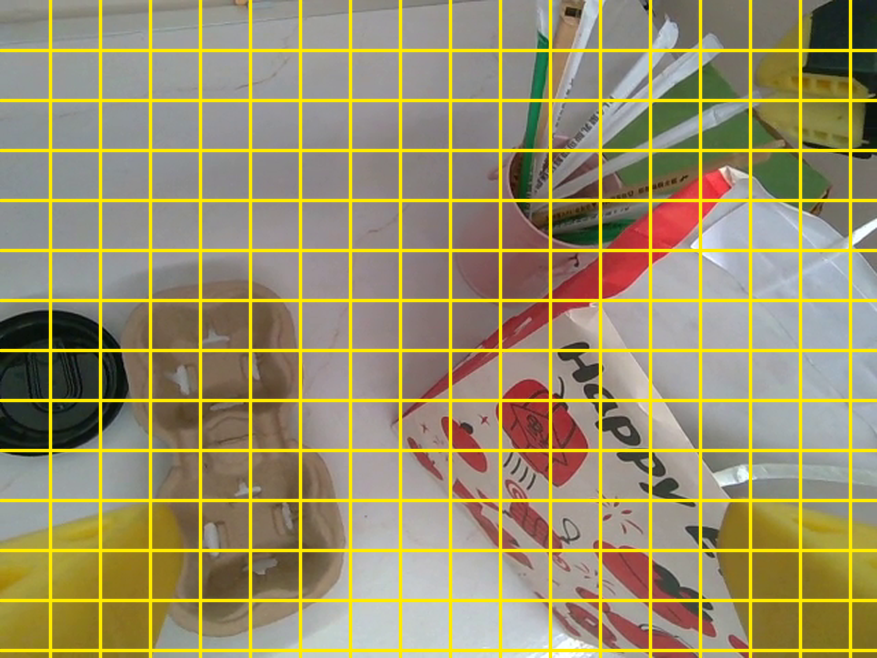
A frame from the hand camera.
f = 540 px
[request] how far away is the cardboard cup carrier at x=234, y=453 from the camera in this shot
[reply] about 32.9 centimeters
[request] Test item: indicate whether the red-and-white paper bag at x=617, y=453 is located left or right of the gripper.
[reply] right
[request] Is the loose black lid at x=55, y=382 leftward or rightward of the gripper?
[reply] left
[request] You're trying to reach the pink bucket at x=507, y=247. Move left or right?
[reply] right
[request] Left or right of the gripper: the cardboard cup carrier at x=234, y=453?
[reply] left
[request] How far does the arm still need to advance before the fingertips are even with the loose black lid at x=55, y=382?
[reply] about 22.4 centimeters
